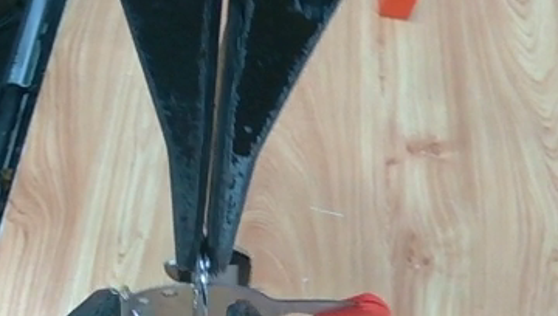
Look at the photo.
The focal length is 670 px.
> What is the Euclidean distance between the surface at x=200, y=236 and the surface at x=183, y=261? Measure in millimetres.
Roughly 9 millimetres
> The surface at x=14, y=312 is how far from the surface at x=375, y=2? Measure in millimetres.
Roughly 379 millimetres
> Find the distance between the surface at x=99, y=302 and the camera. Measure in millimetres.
Roughly 134 millimetres
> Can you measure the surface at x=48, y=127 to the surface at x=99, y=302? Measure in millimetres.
Roughly 349 millimetres
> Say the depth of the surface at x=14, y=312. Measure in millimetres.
Roughly 381 millimetres
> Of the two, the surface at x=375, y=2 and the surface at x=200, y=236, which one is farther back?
The surface at x=375, y=2
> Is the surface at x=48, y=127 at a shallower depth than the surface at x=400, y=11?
Yes
